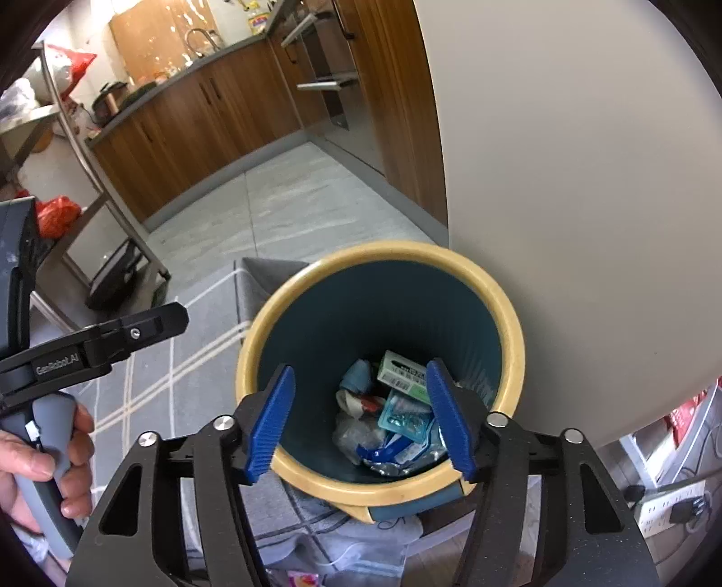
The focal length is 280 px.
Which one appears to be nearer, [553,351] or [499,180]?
[499,180]

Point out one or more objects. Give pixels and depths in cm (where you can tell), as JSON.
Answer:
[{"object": "teal blister pack", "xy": [404, 418], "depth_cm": 34.2}, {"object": "power strip", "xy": [668, 506]}, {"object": "metal rack", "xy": [90, 171]}]

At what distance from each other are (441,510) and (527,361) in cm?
26.0

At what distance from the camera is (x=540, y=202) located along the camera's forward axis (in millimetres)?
163

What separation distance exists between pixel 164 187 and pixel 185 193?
0.149 m

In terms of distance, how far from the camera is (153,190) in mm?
1243

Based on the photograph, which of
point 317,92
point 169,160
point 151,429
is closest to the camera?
point 151,429

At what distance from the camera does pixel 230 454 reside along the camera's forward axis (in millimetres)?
63

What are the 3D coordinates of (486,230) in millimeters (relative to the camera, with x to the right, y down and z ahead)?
(121, -67, 246)

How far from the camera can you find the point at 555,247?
16.9 centimetres

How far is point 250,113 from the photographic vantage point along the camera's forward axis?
1231 mm

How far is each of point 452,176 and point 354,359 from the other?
0.969 feet

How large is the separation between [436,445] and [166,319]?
0.320m

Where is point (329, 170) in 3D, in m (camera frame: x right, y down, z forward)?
(-0.145, -0.566, 1.123)

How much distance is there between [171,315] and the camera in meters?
0.128

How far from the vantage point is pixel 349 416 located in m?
0.376

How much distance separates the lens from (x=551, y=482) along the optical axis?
5.3 cm

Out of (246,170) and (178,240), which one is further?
(246,170)
